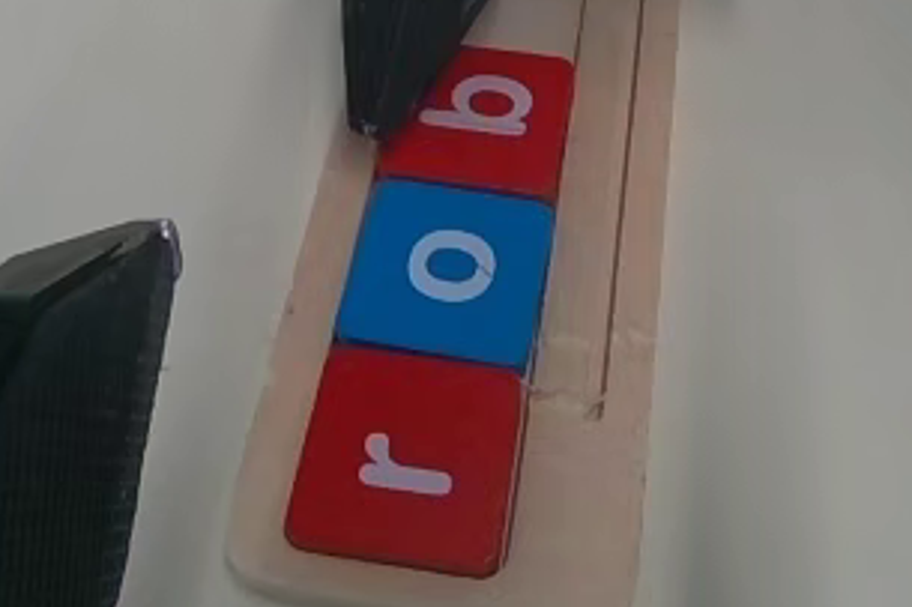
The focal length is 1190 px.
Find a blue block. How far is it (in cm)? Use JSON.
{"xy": [447, 264], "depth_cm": 20.1}
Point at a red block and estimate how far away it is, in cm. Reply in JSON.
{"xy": [414, 438], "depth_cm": 18.5}
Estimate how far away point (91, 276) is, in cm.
8.7
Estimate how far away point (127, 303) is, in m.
0.093
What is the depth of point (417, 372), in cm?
19.1
